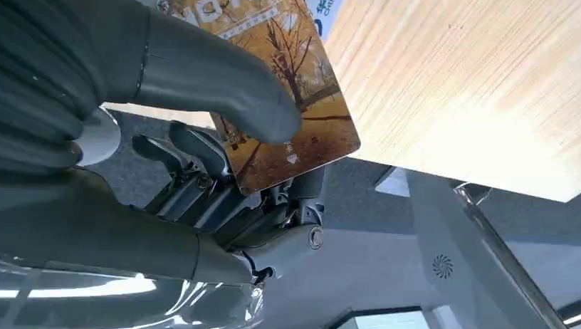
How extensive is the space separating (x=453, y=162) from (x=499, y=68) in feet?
0.316

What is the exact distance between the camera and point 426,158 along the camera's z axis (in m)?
0.276

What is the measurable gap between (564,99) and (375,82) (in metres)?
0.186

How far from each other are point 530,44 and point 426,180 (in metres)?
1.367

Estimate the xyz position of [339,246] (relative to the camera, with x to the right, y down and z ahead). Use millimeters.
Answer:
(330, 543, 2040)

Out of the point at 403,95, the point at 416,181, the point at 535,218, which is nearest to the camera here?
the point at 403,95

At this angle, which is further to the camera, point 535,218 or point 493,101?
point 535,218

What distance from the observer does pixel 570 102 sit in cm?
26.3

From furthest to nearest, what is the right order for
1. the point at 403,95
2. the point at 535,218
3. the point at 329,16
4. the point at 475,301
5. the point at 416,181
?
the point at 535,218 → the point at 416,181 → the point at 475,301 → the point at 403,95 → the point at 329,16

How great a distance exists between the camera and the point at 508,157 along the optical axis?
0.303 metres

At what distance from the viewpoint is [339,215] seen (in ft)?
5.793

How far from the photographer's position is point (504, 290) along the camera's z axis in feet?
3.597

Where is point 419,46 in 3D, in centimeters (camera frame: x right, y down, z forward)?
(8.1, -7.5, 19.3)

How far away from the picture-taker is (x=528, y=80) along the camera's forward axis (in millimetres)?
235

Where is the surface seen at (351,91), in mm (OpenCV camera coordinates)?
(41, -49, 205)

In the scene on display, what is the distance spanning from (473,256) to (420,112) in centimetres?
119.6

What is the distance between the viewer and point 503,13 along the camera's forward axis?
188 mm

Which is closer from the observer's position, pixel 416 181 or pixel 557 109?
pixel 557 109

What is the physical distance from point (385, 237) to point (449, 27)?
81.28 inches

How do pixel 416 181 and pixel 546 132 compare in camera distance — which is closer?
pixel 546 132

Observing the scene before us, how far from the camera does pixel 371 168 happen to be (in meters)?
1.511

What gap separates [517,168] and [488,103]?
0.124 metres

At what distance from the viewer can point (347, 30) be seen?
17.5 cm
